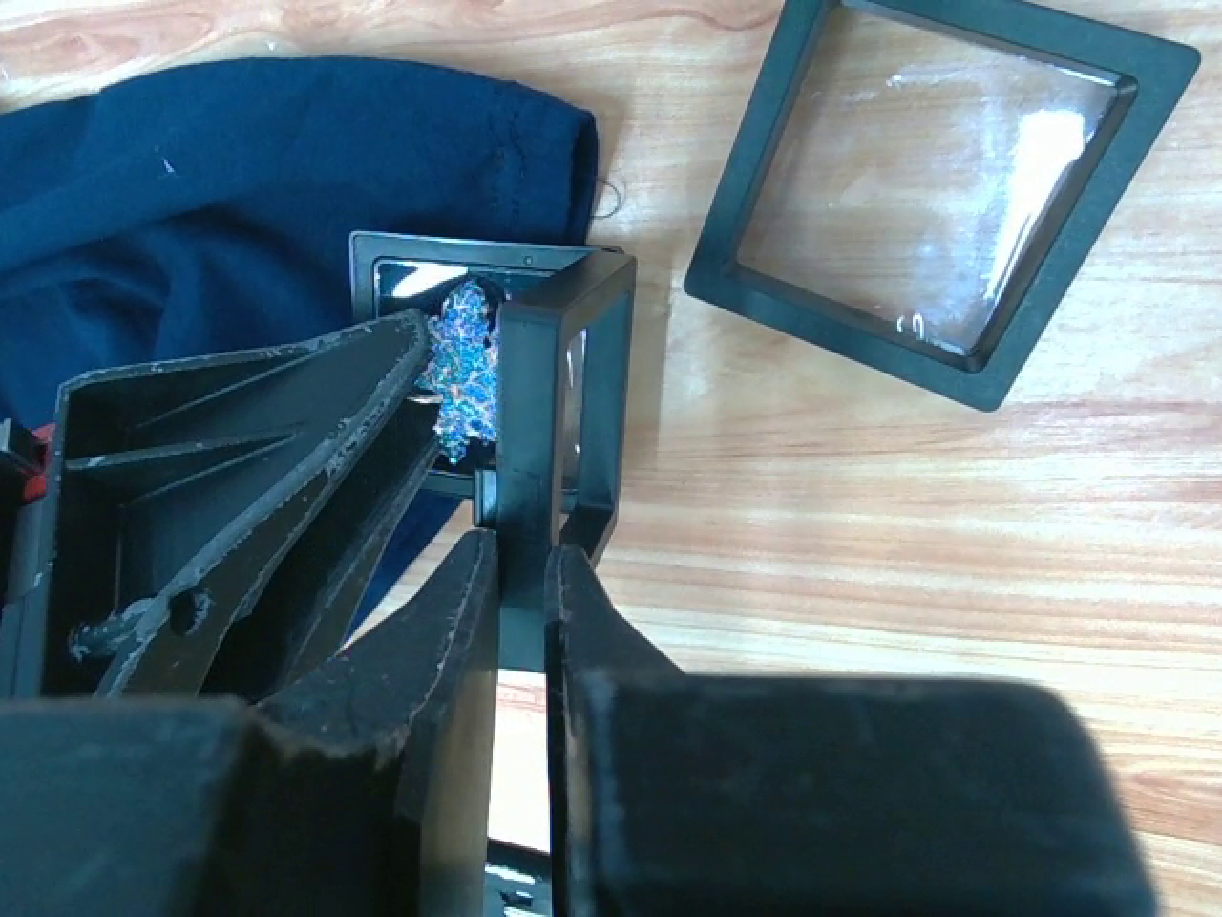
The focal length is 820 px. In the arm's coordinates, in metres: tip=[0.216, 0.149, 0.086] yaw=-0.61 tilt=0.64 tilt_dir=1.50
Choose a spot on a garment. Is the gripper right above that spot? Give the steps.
Garment: pixel (56, 239)
Spot straight below the gripper: (622, 449)
Gap right in the picture: about -0.164 m
Gap up in the picture: about 0.048 m
Picture right, in the arm's axes = (cos(yaw), sin(yaw)) = (cos(-0.61), sin(-0.61)) = (0.820, -0.573)
Picture up, in the arm's axes = (-sin(yaw), cos(yaw)) = (0.573, 0.820)
Move = gap right * picture right + gap up * picture up = -0.164 * (0.820, -0.573) + 0.048 * (0.573, 0.820) = (-0.107, 0.133) m
Target = tip + move = (0.216, 0.149) + (-0.107, 0.133) = (0.109, 0.282) m
Length of the move = sqrt((-0.107)^2 + 0.133^2) = 0.171 m
Lined up (within 0.02 m)? 0.171 >= 0.02, so no
